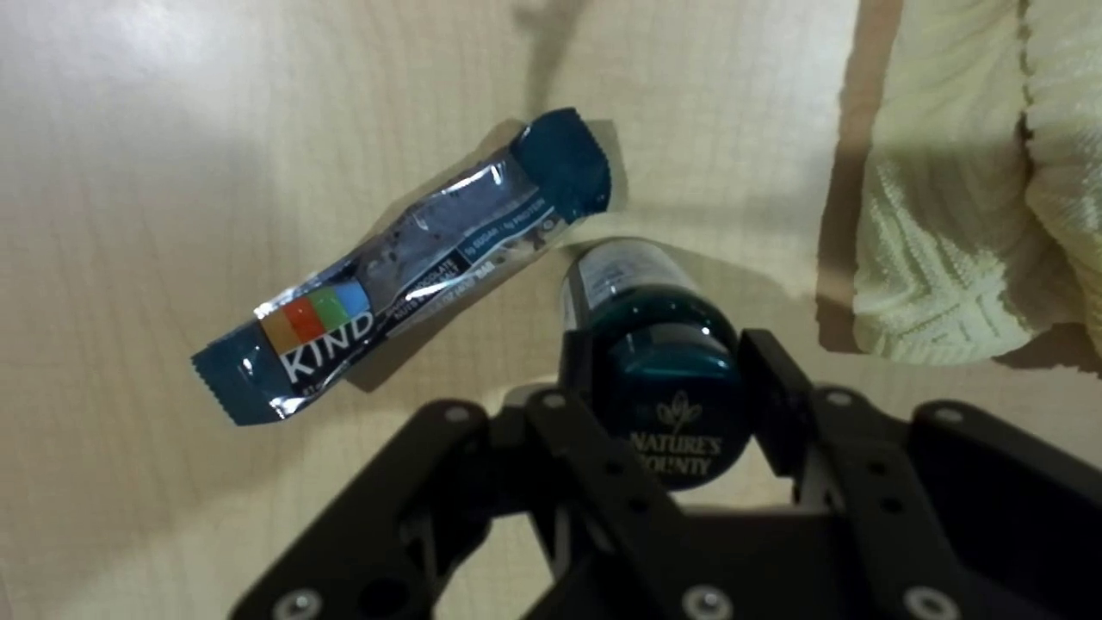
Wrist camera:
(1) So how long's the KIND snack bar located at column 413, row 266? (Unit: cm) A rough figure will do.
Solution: 15 cm
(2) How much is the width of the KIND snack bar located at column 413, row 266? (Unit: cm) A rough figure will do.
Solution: 4 cm
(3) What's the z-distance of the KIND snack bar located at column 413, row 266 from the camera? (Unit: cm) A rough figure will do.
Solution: 22 cm
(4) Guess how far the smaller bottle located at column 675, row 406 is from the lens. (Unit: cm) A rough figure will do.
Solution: 15 cm
